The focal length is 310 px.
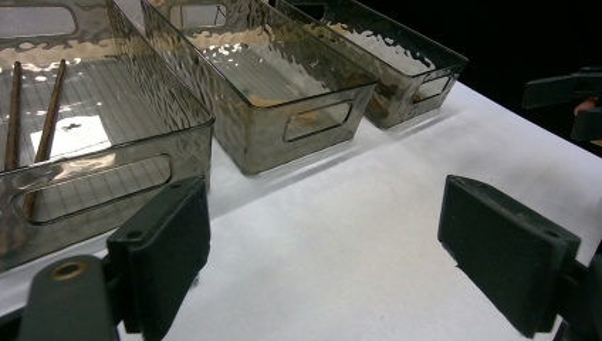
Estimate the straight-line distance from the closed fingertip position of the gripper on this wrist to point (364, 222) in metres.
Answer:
0.174

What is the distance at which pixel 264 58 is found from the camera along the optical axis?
458 mm

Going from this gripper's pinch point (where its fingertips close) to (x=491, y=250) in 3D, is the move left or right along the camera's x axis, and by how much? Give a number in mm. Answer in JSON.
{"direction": "right", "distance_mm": 34}

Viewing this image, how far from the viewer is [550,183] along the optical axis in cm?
38.5

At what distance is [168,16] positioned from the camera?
39.6 centimetres

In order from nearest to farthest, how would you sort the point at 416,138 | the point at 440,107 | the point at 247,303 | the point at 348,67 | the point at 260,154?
1. the point at 247,303
2. the point at 260,154
3. the point at 348,67
4. the point at 416,138
5. the point at 440,107

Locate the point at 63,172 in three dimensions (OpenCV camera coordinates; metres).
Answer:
(-0.129, 0.001, 0.166)

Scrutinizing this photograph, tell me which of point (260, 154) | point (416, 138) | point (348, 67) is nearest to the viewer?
point (260, 154)

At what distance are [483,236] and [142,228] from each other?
0.259 ft

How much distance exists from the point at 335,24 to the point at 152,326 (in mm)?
600

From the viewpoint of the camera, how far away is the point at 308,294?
216mm

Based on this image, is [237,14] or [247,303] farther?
[237,14]

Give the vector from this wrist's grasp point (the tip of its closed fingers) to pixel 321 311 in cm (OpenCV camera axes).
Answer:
(0.4, 9.0, 9.7)

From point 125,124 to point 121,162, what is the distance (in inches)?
5.28

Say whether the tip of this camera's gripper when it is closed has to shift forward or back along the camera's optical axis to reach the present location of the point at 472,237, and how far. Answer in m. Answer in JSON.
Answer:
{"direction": "back", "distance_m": 0.036}

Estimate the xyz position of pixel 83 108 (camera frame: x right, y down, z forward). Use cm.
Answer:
(-21.4, -6.1, 30.2)

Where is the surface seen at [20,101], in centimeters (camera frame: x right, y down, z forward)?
(-26.6, -6.5, 29.0)

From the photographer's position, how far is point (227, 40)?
1.528 feet

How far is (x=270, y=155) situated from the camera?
0.924 ft

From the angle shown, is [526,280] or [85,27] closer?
[526,280]

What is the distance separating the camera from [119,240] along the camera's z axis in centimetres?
6.4

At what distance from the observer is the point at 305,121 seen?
1.170 feet

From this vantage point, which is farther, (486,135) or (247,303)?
(486,135)

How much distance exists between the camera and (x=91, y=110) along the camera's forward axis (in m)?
0.302

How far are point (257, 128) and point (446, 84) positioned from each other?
309 mm

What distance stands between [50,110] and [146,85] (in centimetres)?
8.7

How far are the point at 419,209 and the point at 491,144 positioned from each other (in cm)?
21.0
